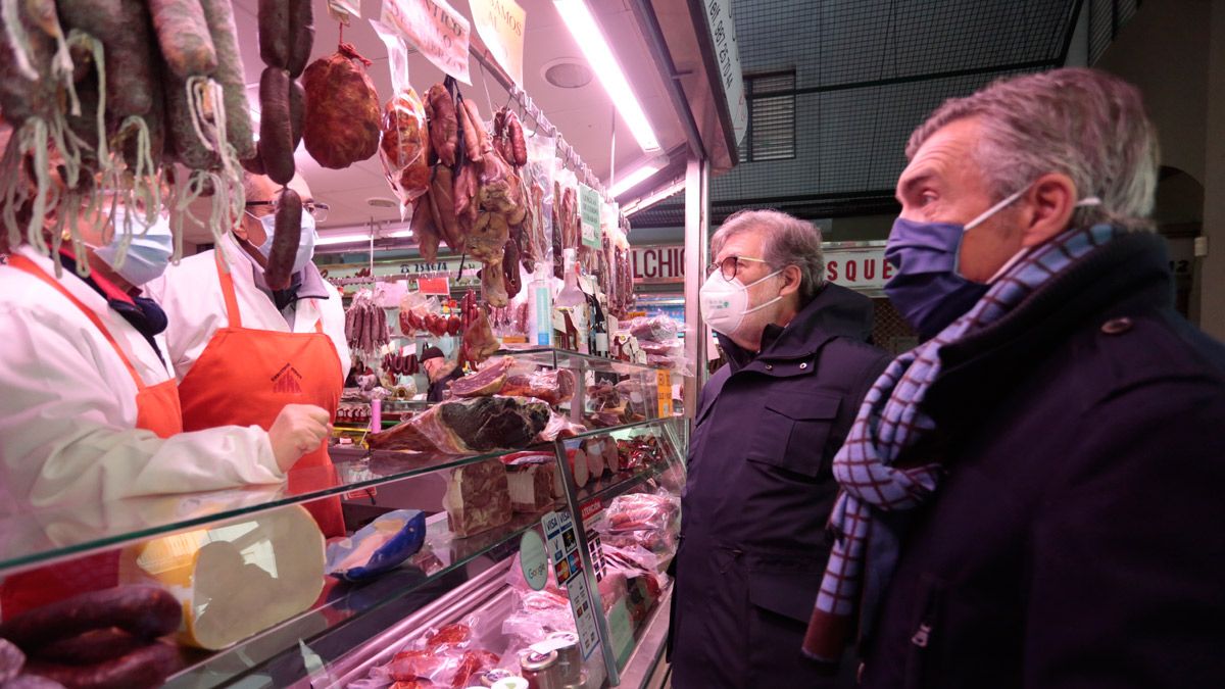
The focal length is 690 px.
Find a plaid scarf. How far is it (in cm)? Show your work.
Location: (899, 434)
Edge pixels: (803, 651), (1065, 232)
Span in pixels = √((1065 - 803)² + (651 - 232)²) = 494 px
Actual span ≈ 50.9 cm
Distance = focal length · actual span / span in pixels = 690 · 50.9 / 494 = 71.1 cm
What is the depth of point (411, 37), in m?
0.851
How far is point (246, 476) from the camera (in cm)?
64.6
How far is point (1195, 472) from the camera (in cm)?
49.2
